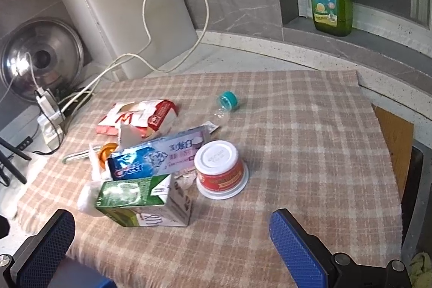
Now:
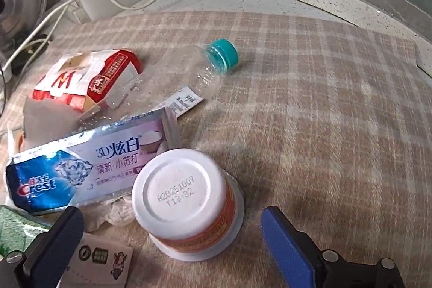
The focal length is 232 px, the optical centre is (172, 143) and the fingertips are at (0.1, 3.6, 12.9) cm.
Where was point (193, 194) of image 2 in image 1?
[224, 156]
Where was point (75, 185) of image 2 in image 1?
[155, 167]
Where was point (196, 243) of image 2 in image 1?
[227, 180]
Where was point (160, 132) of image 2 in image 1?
[202, 138]
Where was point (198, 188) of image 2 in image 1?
[226, 154]
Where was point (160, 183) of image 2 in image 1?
[208, 154]
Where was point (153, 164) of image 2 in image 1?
[203, 148]
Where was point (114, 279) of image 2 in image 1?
[185, 210]
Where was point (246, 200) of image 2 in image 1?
[249, 168]
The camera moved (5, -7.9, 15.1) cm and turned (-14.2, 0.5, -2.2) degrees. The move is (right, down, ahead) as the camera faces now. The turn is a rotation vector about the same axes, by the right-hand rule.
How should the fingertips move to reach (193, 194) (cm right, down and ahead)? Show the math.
In image 1: (224, 156)
Lens distortion: small
Corrected for the turn = (224, 156) rotated by (14.2, -0.5, 2.2) degrees = (223, 100)
Disparity in y = 100 - 194 = -94 px
Pixels from centre = 100 - 143 = -43 px
Depth = (focal length · move down - pixels from centre · move ahead) / disparity = (232 · (-7.9) - (-43) · 15.1) / (-94) = (-1832.8 - (-649.3)) / (-94) = -1183.5 / (-94) = 12.6 cm
Right of the camera = (x - centre x) · depth / focal length = (193 - 172) · 12.6 / 232 = 1.1 cm
Down from the camera = (y - centre y) · depth / focal length = (194 - 143) · 12.6 / 232 = 2.8 cm
Offset = (right, down, depth) - fingertips = (1.1, 2.8, 12.6) - (0.1, 3.6, 12.9) = (1.0, -0.8, -0.3) cm
Would the fingertips close on that exact spot? yes
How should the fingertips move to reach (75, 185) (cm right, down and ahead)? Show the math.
In image 1: (155, 167)
Lens distortion: too large to triangulate
Estimated depth ≈ 16.8 cm
Right of the camera ≈ -7.6 cm
Down from the camera ≈ 3.3 cm
Offset = (right, down, depth) - fingertips = (-7.6, 3.3, 16.8) - (0.1, 3.6, 12.9) = (-7.7, -0.3, 3.9) cm
Would the fingertips close on that exact spot? no
